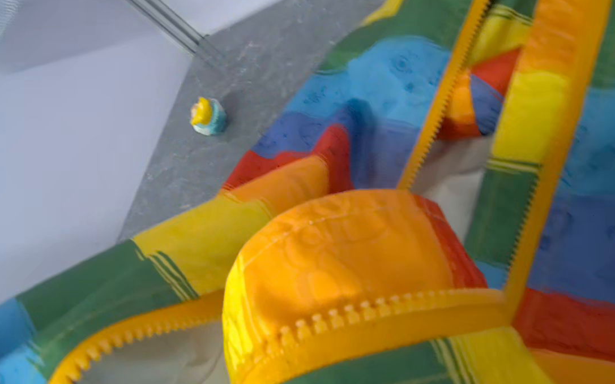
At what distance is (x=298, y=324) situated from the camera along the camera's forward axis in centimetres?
7.7

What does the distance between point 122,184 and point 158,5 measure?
1.084ft

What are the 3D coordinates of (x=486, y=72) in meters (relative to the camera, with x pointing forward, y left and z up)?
(0.261, -0.106, 0.067)

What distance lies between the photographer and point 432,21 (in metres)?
0.286

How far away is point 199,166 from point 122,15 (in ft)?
1.204

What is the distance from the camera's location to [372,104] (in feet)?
0.965

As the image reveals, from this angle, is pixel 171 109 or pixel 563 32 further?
pixel 171 109

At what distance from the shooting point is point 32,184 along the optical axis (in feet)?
1.952

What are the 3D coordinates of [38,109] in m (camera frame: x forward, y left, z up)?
(0.604, 0.464, 0.134)

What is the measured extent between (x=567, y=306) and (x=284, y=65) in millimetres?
398

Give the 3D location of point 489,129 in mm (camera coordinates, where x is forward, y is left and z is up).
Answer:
(258, -108, 34)

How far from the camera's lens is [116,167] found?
0.686 metres

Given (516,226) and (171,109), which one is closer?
(516,226)

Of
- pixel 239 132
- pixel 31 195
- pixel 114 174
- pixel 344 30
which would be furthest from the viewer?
pixel 114 174

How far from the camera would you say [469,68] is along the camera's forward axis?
26.8 centimetres

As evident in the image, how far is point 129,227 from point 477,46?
1.899ft

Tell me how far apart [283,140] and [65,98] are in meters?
0.503

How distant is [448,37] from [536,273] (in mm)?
151

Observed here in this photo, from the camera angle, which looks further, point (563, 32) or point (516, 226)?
point (563, 32)

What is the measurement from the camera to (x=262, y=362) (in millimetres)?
75

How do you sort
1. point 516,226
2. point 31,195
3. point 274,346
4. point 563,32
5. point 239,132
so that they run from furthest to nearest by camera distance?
point 31,195, point 239,132, point 563,32, point 516,226, point 274,346

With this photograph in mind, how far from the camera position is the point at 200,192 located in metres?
0.516

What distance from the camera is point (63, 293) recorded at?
108 mm
